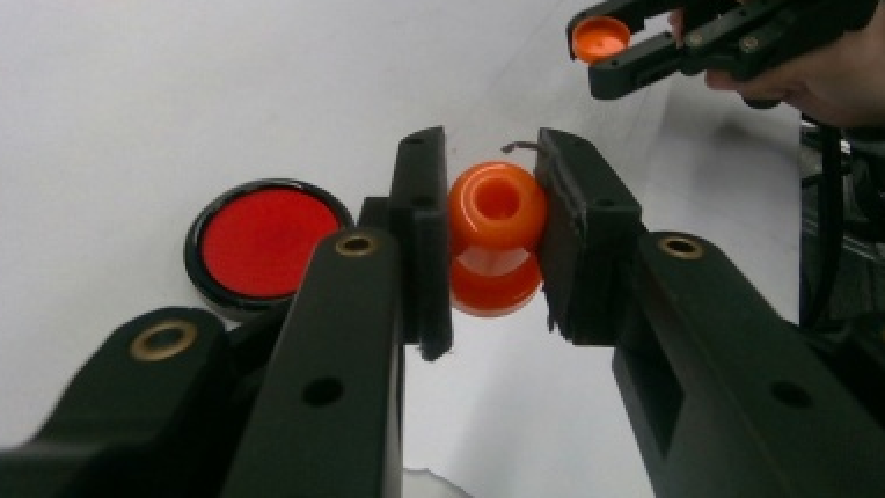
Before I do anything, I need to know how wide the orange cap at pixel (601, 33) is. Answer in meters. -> Roughly 0.027 m
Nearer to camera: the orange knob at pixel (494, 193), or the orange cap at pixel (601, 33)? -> The orange knob
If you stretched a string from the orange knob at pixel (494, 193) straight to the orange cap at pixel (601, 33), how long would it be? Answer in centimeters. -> Roughly 18.1 cm
